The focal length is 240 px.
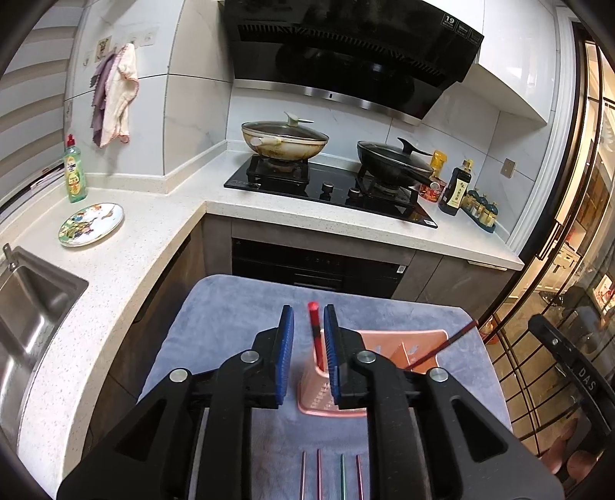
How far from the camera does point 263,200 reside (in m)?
0.67

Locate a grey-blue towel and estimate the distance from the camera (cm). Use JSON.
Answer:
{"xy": [231, 308], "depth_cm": 42.6}

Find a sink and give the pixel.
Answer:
[27, 308]

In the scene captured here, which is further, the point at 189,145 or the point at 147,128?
the point at 189,145

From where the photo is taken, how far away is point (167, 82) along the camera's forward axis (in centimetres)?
41.9

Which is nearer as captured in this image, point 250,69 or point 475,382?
point 475,382

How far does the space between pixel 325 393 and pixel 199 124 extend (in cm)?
88.6

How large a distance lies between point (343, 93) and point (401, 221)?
617 millimetres

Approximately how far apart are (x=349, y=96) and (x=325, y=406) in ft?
3.55

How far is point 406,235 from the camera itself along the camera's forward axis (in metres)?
0.68

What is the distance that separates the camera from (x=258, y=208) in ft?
2.06

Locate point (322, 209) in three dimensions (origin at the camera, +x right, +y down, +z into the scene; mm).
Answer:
(42, -117, 690)

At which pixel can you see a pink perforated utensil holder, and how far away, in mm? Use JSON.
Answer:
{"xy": [388, 346], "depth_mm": 278}

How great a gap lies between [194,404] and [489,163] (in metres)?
1.55

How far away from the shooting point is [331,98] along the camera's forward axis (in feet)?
2.92

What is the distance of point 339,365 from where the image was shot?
71mm

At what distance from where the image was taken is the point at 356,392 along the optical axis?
0.198 feet

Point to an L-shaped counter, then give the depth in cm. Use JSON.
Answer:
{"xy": [127, 265], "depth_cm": 35.3}

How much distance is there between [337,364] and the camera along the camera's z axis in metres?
0.07

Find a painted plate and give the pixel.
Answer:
(91, 223)

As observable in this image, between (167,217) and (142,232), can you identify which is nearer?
(142,232)

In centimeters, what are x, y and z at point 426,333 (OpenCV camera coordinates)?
(15.8, 11.1, 27.2)

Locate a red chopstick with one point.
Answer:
(316, 335)
